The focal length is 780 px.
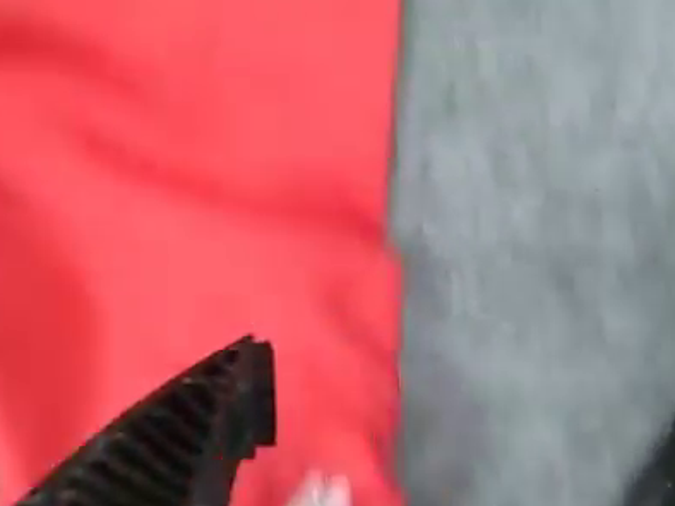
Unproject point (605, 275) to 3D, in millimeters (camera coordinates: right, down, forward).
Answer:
(76, 6, 223)

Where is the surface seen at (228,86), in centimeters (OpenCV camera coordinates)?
(-2.8, -4.3, 20.1)

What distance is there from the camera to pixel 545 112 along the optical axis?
0.207m

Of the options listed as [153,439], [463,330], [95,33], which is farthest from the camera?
[463,330]

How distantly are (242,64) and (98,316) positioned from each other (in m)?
0.082

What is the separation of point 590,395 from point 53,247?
16.1 cm

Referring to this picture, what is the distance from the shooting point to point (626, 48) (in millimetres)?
202

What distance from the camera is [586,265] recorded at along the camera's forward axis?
0.221 meters

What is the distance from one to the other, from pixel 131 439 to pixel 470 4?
141 millimetres

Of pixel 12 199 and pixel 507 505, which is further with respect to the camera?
pixel 507 505

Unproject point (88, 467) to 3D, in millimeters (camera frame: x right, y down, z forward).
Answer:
(-31, 27, 97)

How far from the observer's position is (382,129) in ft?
0.674

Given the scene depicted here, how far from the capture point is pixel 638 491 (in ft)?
0.811

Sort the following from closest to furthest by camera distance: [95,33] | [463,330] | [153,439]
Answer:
[153,439] → [95,33] → [463,330]

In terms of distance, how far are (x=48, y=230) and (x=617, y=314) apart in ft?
0.532

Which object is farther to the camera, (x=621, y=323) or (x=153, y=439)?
(x=621, y=323)

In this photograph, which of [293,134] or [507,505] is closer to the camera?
[293,134]

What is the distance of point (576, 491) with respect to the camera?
24.6 centimetres

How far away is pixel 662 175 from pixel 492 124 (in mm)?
49

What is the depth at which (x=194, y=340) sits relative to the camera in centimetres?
22.3

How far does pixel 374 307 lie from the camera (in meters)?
0.221

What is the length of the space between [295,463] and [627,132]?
5.25 inches

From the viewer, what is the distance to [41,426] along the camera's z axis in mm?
224
